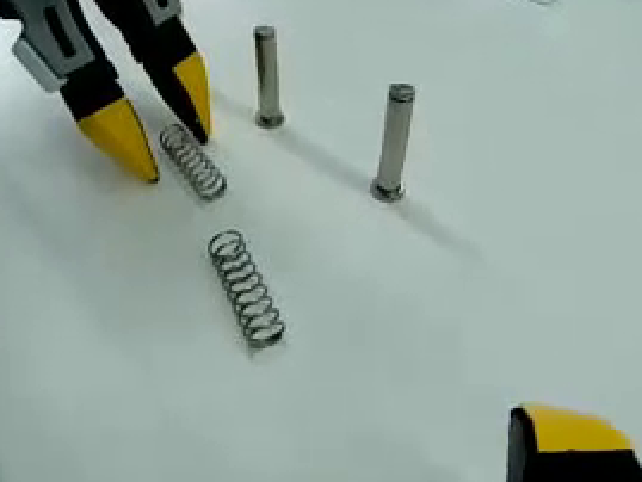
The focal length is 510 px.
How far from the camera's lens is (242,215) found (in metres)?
0.233

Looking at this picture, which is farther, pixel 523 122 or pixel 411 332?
pixel 523 122

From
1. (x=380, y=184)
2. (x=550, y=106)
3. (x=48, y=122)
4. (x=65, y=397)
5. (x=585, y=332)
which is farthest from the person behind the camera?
(x=550, y=106)

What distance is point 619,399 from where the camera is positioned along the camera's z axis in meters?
0.172

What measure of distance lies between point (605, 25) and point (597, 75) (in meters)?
0.132

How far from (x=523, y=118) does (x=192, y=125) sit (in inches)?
8.03

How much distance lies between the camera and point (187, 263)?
212 millimetres

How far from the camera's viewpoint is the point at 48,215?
0.743ft

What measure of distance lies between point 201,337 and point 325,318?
0.160 ft

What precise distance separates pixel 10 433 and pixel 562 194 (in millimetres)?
278

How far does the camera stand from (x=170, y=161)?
0.850 ft

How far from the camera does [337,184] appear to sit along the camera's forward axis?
25.0cm

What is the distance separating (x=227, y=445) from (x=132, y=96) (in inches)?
9.31

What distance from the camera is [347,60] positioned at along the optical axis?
33.7 cm

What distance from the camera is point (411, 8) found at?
410 millimetres

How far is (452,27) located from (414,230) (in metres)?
0.239

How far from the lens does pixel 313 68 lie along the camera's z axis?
329mm

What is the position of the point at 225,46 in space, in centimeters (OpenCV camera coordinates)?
(-6.9, -14.5, 35.1)

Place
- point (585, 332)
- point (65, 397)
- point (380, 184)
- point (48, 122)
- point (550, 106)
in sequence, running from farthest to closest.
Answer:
point (550, 106)
point (48, 122)
point (380, 184)
point (585, 332)
point (65, 397)

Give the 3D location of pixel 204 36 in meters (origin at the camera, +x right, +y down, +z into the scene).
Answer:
(-0.088, -0.158, 0.361)

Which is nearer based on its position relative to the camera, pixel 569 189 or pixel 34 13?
pixel 34 13

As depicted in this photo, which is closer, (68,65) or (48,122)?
(68,65)

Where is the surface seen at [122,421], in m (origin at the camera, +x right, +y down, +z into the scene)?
(-0.068, 0.066, 0.162)
